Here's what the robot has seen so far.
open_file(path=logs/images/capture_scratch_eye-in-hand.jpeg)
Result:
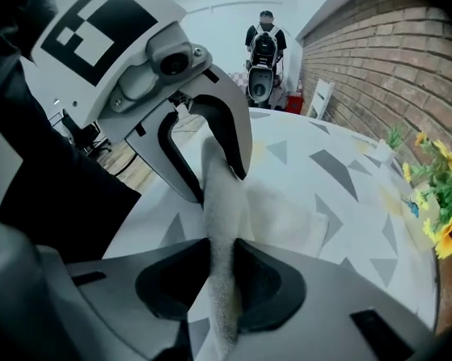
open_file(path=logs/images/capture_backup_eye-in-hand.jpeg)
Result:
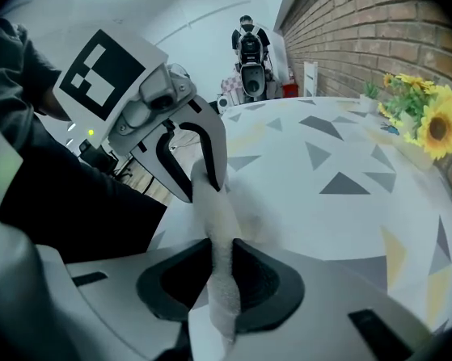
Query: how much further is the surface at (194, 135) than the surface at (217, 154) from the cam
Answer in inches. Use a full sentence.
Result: Relative to the surface at (217, 154), the surface at (194, 135) is further back by 84.6 in.
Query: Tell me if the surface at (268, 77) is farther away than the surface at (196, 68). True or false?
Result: false
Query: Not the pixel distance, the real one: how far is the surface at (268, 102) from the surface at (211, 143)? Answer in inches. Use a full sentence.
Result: As the crow flies, the surface at (268, 102) to the surface at (211, 143) is 16.7 in.
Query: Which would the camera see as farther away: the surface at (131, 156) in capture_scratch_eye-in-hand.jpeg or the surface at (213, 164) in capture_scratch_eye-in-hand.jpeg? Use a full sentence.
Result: Comparing the surface at (213, 164) in capture_scratch_eye-in-hand.jpeg and the surface at (131, 156) in capture_scratch_eye-in-hand.jpeg, the more distant object is the surface at (131, 156) in capture_scratch_eye-in-hand.jpeg.
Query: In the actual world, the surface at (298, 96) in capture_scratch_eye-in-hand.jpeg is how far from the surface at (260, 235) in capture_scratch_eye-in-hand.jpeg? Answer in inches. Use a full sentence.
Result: The segment joining the surface at (298, 96) in capture_scratch_eye-in-hand.jpeg and the surface at (260, 235) in capture_scratch_eye-in-hand.jpeg has a length of 79.0 in.
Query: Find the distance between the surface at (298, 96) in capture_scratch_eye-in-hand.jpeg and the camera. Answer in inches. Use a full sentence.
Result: The surface at (298, 96) in capture_scratch_eye-in-hand.jpeg is at a depth of 53.9 in.
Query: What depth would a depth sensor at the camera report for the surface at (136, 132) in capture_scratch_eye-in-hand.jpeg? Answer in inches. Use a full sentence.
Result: The estimated depth of the surface at (136, 132) in capture_scratch_eye-in-hand.jpeg from the camera is 3.1 in.
